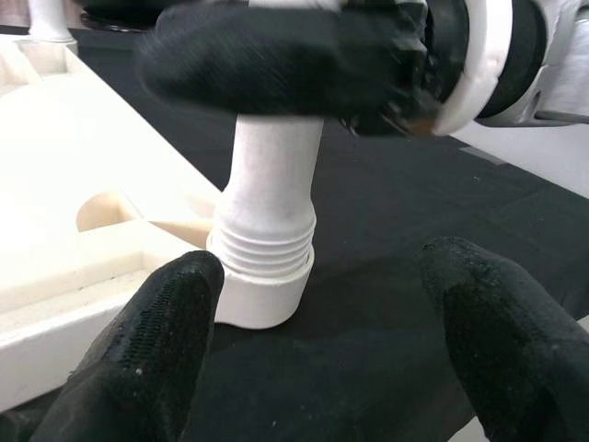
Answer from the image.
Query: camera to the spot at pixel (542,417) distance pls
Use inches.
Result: Around 2.4 inches.
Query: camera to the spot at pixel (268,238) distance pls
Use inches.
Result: Around 7.1 inches.
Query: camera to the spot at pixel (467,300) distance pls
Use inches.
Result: Around 3.0 inches.
